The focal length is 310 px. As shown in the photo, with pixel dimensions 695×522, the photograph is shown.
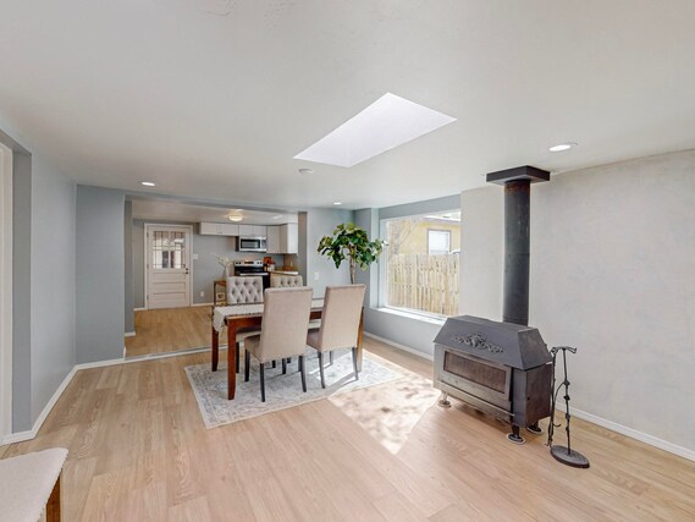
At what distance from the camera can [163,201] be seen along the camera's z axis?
12.9 ft

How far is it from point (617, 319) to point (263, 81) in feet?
10.3

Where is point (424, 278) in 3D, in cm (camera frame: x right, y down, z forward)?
(112, 25, 456)

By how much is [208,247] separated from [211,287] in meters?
1.05

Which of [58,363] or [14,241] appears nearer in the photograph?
[14,241]

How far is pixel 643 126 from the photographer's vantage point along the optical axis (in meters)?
1.91

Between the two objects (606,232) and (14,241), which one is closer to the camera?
(14,241)

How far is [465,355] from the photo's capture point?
2.72 metres

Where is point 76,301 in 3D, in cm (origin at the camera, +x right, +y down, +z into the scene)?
(-315, 47, 337)

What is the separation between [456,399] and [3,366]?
360 cm

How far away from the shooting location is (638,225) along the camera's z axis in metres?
2.51

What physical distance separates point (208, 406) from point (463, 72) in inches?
120

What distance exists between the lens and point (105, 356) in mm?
3563

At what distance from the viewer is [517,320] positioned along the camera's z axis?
9.35 feet

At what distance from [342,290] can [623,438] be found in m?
2.56

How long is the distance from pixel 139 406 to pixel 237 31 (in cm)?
303

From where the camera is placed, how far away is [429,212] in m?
4.39

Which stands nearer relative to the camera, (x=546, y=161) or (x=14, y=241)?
(x=14, y=241)

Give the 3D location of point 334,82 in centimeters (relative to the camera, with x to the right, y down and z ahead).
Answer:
(-7, -81, 139)

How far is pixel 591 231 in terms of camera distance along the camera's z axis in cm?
275

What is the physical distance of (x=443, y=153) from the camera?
243 cm
